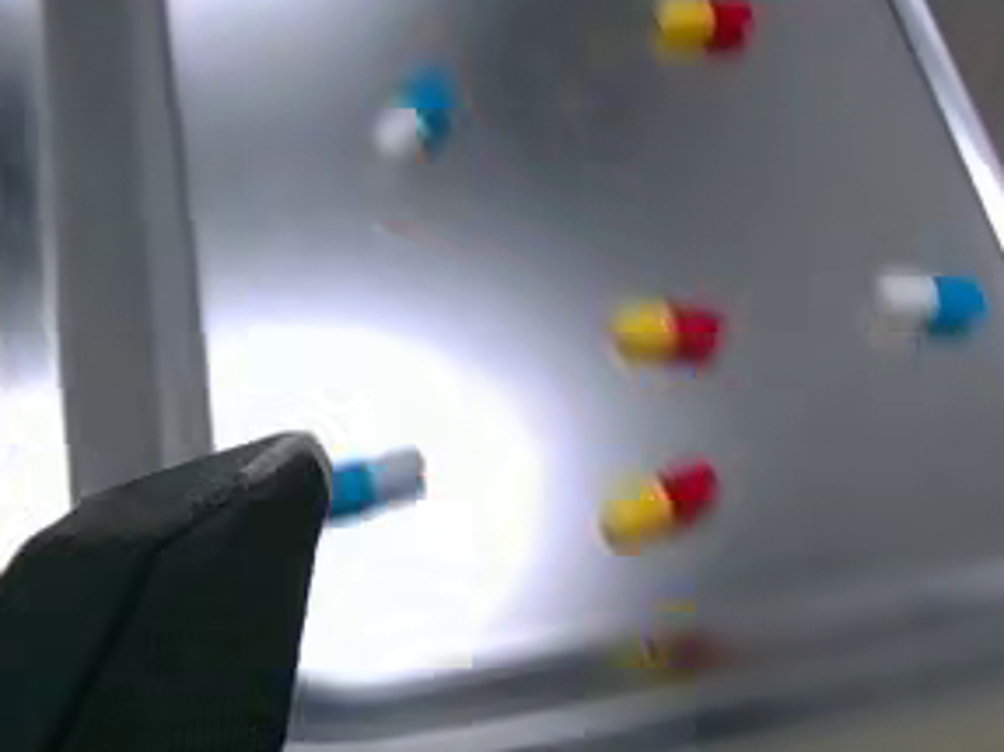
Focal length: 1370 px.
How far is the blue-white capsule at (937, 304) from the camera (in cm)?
25.7
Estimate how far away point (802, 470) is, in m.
0.236
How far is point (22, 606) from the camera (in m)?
0.070
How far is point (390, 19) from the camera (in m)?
0.269
